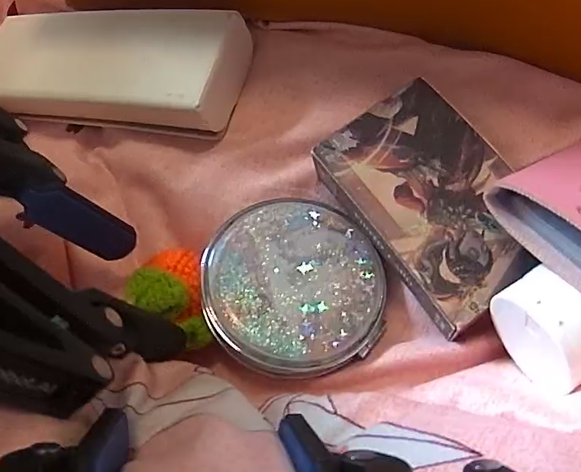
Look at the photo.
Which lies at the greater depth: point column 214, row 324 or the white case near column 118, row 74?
The white case near column 118, row 74 is deeper.
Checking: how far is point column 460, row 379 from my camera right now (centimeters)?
Estimated at 19.6 cm.
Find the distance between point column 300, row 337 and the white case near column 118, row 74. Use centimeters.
Somewhere around 15.5 cm.
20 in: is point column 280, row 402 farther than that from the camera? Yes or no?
No
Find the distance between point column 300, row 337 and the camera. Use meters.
Its depth is about 0.212 m.
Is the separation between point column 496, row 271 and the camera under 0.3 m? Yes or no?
Yes
